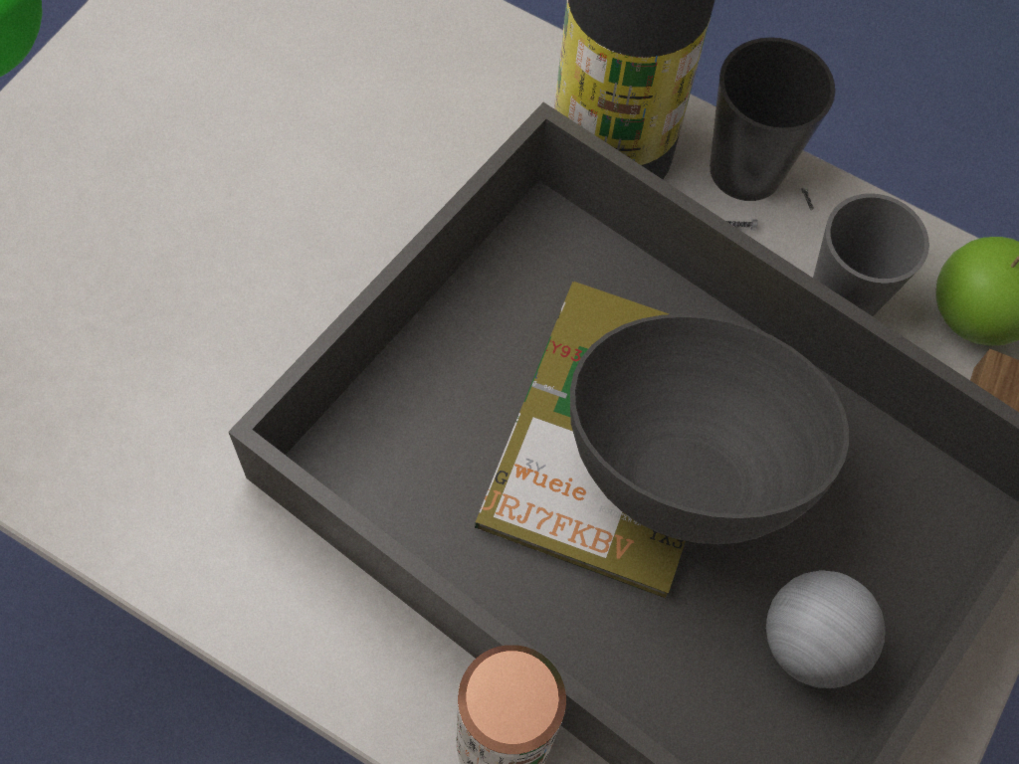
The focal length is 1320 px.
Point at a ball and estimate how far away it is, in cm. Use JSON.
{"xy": [825, 629], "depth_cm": 73.0}
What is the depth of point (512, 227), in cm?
90.6
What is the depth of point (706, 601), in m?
0.800
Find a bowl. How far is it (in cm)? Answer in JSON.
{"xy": [706, 427], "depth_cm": 83.2}
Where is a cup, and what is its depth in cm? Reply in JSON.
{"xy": [871, 250], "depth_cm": 87.5}
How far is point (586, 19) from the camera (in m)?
0.777
